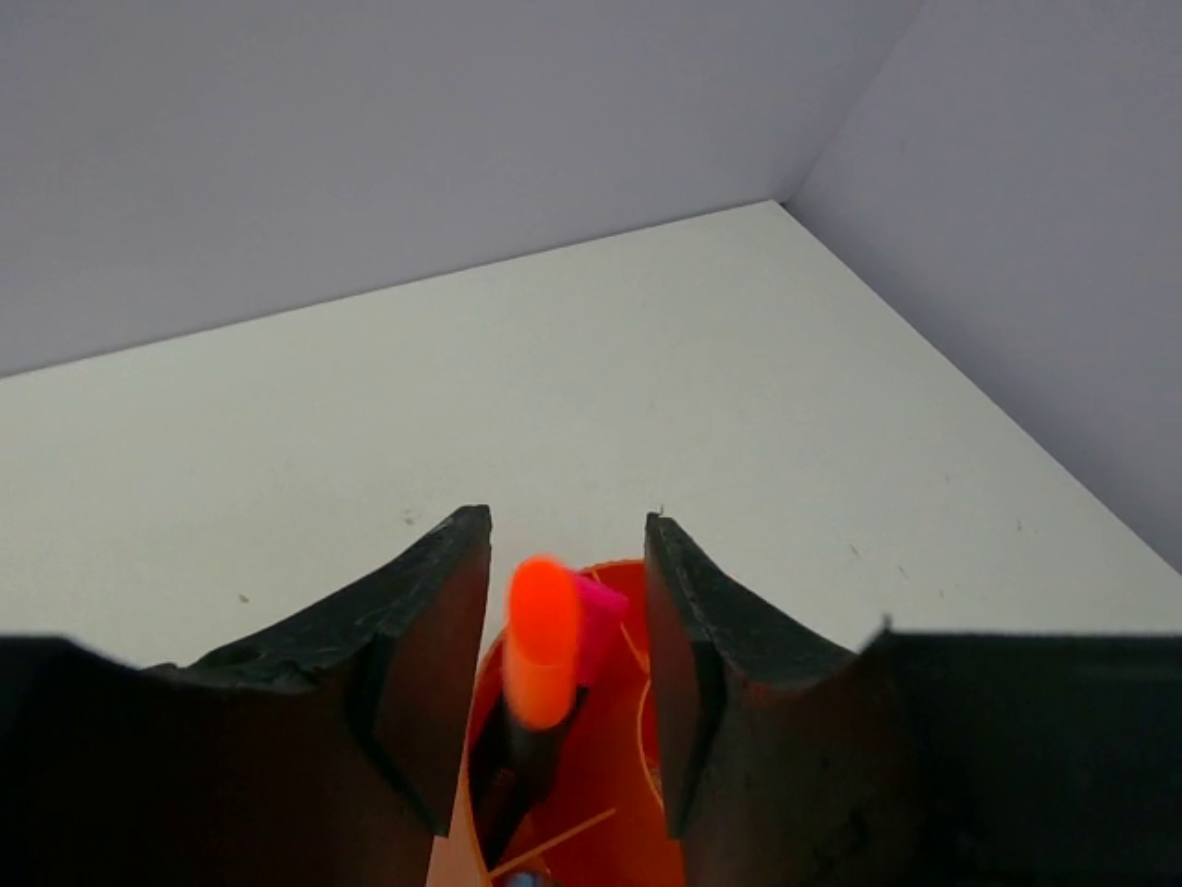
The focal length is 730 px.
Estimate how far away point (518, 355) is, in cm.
45.1
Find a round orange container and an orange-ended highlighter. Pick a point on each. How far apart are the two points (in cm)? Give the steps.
Round orange container: at (597, 832), depth: about 20.7 cm
Orange-ended highlighter: at (519, 743), depth: about 21.4 cm
Gap in the image plane: about 3.2 cm
Depth gap = 21.4 - 20.7 = 0.7 cm
Total distance = sqrt(gap in the image plane^2 + depth gap^2) = sqrt(3.2^2 + 0.7^2) = 3.3 cm
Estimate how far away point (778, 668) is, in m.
0.07
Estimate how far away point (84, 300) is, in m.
0.32
